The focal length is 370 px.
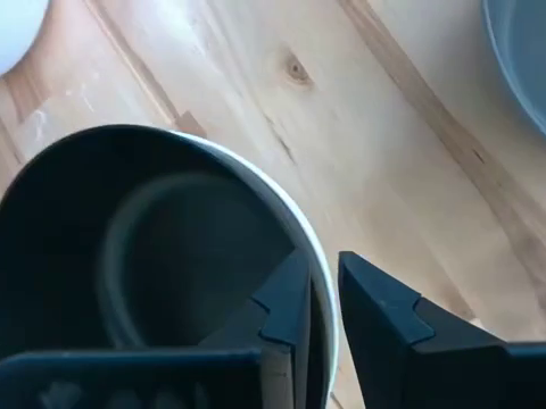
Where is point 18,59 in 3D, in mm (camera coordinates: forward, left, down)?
(234, 155, -88)

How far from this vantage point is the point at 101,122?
229 millimetres

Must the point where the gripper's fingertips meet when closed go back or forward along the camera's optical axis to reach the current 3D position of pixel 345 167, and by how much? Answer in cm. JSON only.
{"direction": "forward", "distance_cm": 8.2}

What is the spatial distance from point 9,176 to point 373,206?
23.2cm

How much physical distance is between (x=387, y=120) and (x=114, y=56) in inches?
6.42

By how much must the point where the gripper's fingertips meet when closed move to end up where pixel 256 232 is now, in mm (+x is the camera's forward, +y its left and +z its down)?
(78, 25, -4)

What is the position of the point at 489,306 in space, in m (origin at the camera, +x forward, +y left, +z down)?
(0.174, -0.106, 0.050)

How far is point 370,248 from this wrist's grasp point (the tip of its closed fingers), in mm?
87

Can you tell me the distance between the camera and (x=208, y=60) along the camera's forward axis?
208 mm

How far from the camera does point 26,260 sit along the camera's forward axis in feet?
0.576

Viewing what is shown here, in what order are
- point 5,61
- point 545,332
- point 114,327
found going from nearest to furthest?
point 545,332
point 114,327
point 5,61

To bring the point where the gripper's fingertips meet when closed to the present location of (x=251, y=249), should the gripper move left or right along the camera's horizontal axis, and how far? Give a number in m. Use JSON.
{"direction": "left", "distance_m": 0.028}

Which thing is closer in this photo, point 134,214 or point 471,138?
point 471,138

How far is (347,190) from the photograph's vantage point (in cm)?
19.0

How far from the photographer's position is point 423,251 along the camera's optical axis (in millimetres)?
181

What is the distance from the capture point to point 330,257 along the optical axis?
195mm

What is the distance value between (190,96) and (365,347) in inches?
6.83

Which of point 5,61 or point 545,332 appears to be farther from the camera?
point 5,61

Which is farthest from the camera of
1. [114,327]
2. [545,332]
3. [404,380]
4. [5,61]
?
[5,61]

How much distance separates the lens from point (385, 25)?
0.592 feet

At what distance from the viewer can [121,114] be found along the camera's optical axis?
225 millimetres

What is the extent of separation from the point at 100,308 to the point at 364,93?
0.177m

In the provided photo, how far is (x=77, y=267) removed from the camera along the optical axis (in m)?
0.193

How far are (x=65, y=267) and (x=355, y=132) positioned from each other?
0.523ft

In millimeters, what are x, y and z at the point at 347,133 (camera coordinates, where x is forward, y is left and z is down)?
(189, -39, -37)

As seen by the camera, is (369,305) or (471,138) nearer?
(369,305)

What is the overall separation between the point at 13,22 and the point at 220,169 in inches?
5.76
